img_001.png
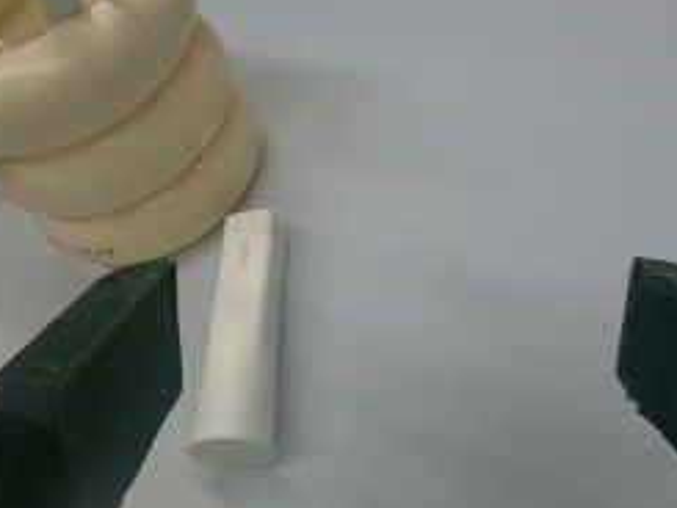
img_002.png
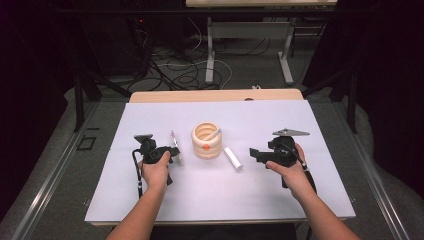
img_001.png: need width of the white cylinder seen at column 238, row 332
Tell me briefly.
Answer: About 0.9 inches, judging by the image.
